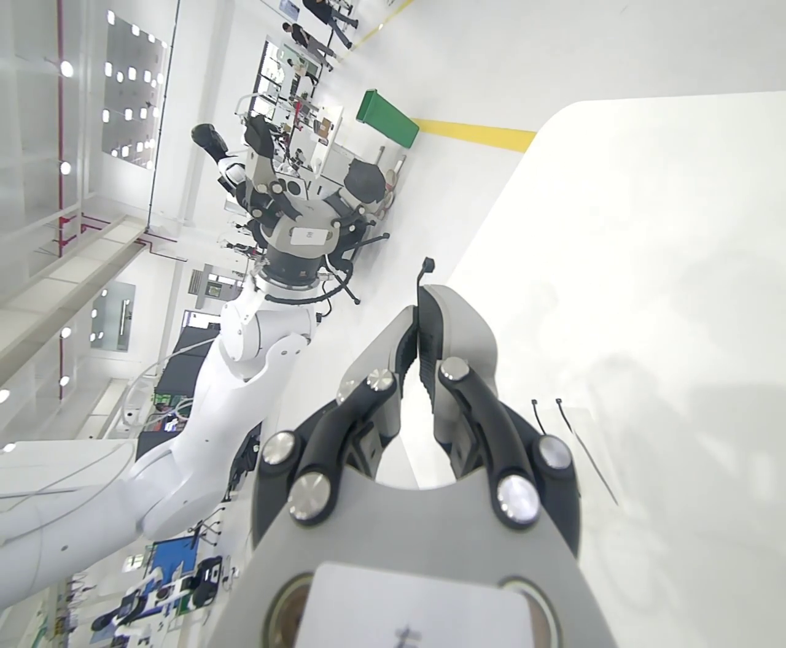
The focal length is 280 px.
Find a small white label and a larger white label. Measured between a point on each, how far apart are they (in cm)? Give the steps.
Small white label: at (309, 235), depth ≈ 28.8 cm
Larger white label: at (417, 621), depth ≈ 4.2 cm
Difference in the image plane ≈ 16.5 cm
Depth difference = 28.8 - 4.2 = 24.6 cm
Total distance = √(difference in the image plane² + depth difference²) = √(16.5² + 24.6²) = 29.6 cm
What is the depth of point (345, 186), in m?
0.313
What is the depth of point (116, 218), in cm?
609.6
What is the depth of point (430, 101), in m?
2.338
